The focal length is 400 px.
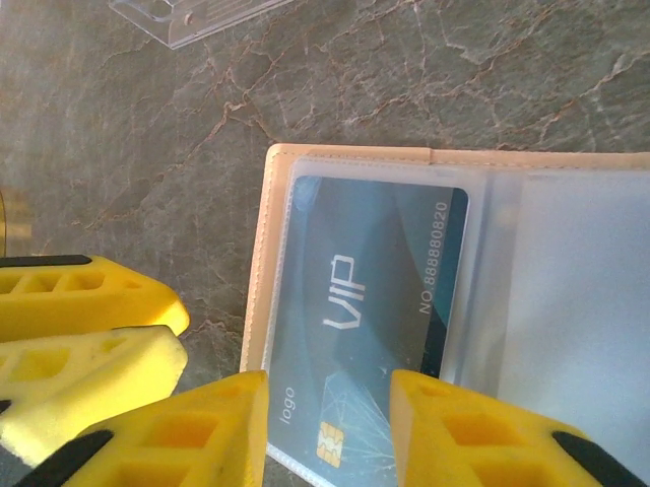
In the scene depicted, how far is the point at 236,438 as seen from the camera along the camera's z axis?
65mm

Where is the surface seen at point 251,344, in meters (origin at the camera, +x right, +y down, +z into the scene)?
(-0.029, 0.038, 0.146)

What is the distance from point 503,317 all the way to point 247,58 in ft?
0.449

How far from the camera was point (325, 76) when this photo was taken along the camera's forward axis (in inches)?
5.29

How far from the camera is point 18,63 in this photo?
1.242 feet

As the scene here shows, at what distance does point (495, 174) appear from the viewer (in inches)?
3.84

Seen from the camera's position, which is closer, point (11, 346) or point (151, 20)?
point (11, 346)

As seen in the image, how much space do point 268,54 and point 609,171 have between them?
4.84 inches

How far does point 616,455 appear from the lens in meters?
0.079

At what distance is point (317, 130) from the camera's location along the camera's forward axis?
135mm

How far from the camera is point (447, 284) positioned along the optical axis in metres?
0.095

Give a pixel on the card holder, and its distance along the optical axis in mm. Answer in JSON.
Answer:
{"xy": [256, 305], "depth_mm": 146}

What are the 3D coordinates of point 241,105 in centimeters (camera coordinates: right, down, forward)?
(-3.6, -5.5, 16.2)

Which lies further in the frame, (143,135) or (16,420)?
(143,135)

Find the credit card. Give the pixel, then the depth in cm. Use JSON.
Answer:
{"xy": [355, 294], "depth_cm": 10.8}

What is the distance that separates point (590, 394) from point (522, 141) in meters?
0.058

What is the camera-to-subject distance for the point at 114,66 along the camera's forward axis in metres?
0.243

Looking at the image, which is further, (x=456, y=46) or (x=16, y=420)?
(x=456, y=46)

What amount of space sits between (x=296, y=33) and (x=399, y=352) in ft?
0.384
